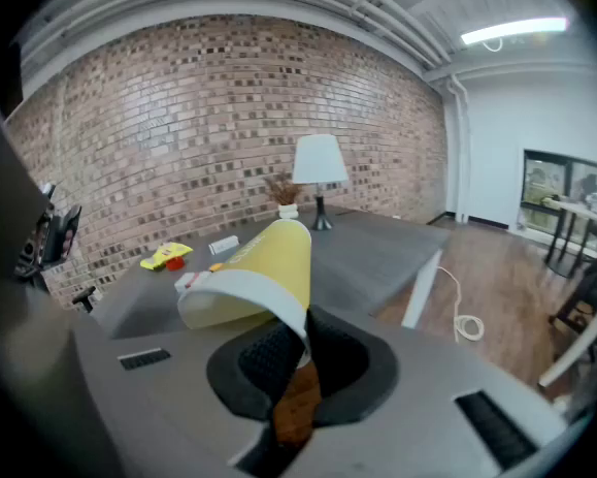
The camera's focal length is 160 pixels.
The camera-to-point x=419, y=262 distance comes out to 32 centimeters.
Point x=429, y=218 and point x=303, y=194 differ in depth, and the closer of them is point x=303, y=194.
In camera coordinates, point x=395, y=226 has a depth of 54 centimeters.
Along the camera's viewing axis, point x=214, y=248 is 56 centimeters out.
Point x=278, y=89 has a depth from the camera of 77 centimeters.
